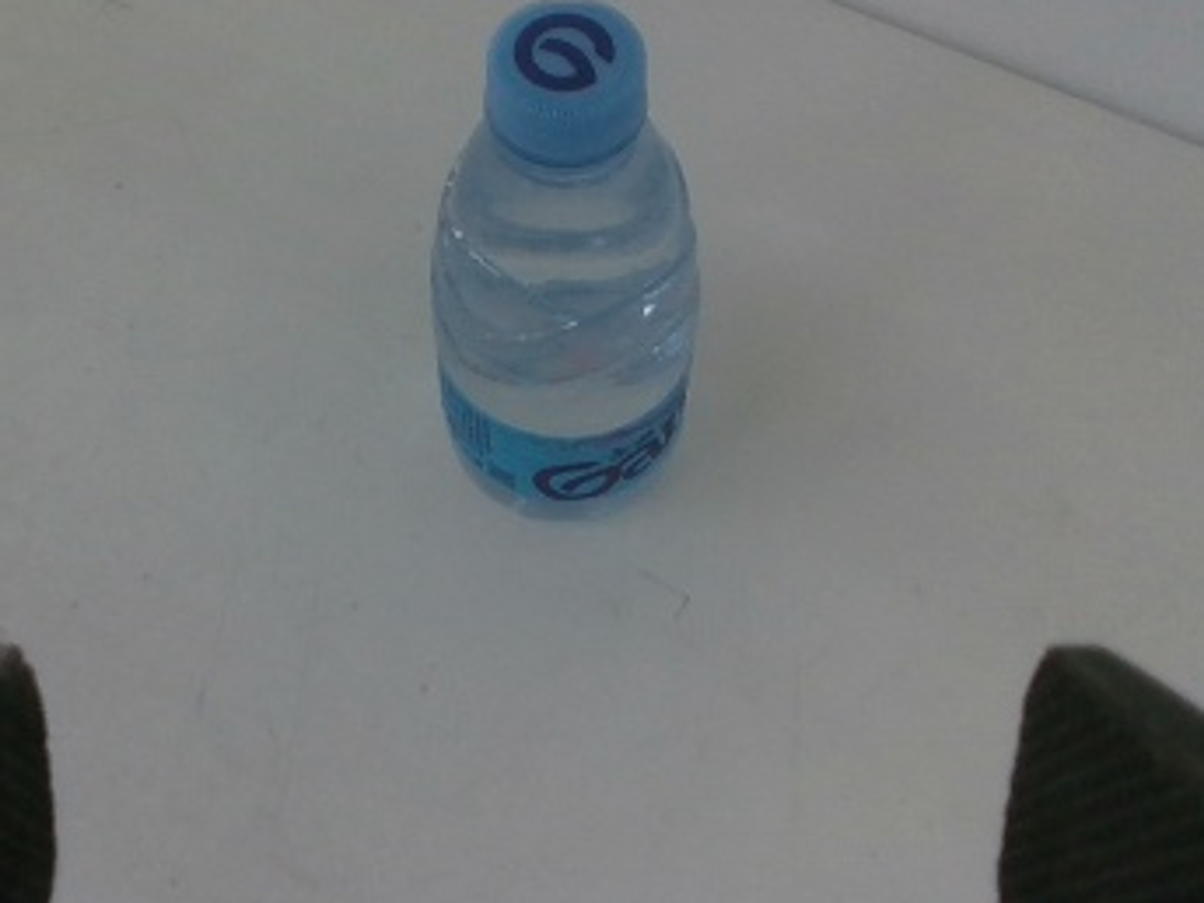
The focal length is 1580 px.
What's the minimum gripper opening that fits around the bottle? No need to be exact. Answer: 0.06 m
